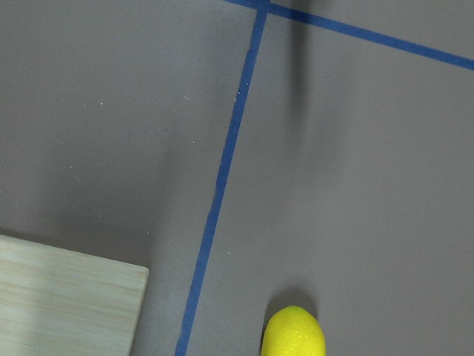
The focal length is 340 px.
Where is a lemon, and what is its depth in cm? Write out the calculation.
Position in the image: (293, 333)
Opposite edges: (265, 331), (321, 331)
Size in pixels = 321 - 265 = 56 px
Physical size: about 4.9 cm
Distance = focal length * physical size / size in pixels = 340 * 4.9 / 56 = 29.8 cm
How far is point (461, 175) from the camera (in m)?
0.34
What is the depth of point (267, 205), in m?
0.33
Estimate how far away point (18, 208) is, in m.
0.31
